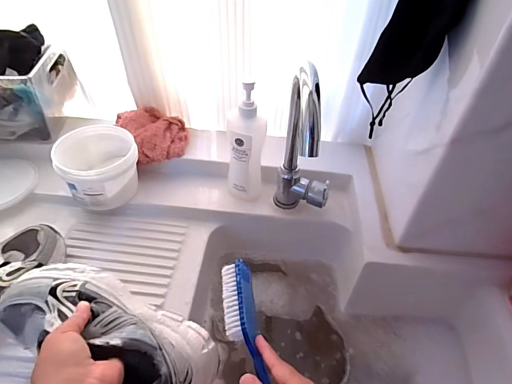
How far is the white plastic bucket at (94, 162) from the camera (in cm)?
62.0
